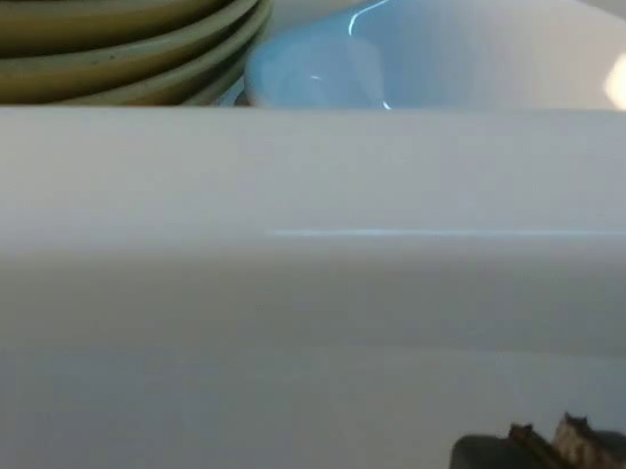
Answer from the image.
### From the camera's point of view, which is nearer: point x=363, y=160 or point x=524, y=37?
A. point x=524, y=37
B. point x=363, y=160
B.

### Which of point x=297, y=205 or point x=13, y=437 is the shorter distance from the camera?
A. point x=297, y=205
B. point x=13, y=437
A.

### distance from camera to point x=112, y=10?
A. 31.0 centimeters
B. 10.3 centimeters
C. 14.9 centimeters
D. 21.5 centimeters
D.

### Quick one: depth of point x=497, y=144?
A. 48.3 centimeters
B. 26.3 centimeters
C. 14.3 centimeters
C.

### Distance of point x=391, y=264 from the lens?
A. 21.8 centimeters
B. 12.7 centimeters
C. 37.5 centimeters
B.

